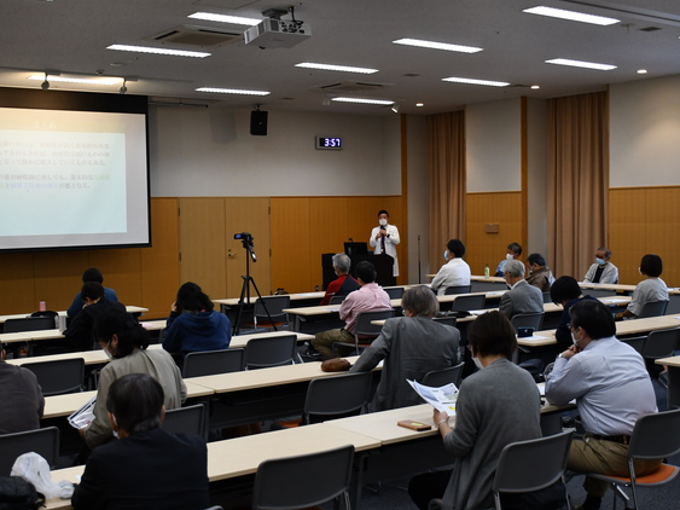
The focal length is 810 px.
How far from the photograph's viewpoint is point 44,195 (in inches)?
460

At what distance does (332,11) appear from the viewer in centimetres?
764

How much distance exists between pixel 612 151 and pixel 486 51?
3983 millimetres

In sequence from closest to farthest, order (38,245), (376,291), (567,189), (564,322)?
(564,322) < (376,291) < (38,245) < (567,189)

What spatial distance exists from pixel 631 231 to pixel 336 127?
230 inches

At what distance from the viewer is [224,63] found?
10134 millimetres

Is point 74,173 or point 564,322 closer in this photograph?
point 564,322

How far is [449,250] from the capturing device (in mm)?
10148

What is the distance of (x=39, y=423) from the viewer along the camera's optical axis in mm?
3974

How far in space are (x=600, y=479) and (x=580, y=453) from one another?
0.15 metres

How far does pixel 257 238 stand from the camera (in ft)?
48.2

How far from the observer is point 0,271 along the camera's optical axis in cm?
1190

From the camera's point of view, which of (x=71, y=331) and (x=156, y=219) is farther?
(x=156, y=219)

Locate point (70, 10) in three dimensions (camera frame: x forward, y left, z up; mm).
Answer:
(7317, 2460, 2234)

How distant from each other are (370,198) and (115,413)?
13.6 m

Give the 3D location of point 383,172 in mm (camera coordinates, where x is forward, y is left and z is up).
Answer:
(16390, -876, 1672)

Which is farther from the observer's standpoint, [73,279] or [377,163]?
[377,163]

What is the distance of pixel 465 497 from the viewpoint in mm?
3407

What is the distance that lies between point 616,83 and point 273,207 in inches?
243

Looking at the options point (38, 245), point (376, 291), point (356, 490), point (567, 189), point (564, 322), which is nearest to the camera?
point (356, 490)

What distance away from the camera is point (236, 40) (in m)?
8.68

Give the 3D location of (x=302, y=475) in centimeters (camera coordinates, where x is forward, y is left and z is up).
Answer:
(318, 15, -87)

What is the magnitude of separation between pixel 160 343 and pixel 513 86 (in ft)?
25.6
